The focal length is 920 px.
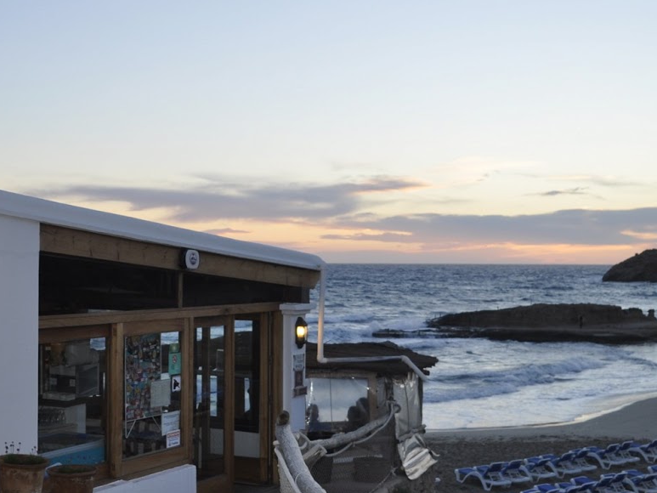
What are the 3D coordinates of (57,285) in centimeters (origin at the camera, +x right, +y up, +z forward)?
(-246, -35, 822)

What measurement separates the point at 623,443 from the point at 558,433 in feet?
18.3

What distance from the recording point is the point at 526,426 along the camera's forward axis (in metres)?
29.3

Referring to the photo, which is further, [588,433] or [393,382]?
[588,433]

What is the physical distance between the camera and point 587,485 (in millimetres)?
17346

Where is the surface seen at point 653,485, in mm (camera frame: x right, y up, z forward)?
(6109, -4527, 18013)

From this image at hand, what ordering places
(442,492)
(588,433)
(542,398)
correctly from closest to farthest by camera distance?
(442,492) → (588,433) → (542,398)

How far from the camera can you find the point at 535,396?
122ft

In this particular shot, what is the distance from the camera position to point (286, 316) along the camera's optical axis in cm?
1151

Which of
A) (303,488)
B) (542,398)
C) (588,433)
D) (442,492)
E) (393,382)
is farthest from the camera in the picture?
(542,398)

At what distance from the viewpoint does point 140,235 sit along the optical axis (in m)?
8.63

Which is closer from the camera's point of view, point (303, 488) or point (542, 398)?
point (303, 488)

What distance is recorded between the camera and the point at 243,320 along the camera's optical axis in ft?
36.0

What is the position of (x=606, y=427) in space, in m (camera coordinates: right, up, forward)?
(8.22, -5.40, 28.19)

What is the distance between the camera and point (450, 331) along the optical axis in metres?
67.9

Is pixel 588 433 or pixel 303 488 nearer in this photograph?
pixel 303 488

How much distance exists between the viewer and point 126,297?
8897 mm

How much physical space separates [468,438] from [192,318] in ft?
57.4

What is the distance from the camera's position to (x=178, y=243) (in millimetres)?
9188

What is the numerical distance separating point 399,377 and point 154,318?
17.4 ft

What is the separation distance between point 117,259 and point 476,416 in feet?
82.4

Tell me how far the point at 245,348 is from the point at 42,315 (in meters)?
3.44

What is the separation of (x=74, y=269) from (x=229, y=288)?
8.19 ft
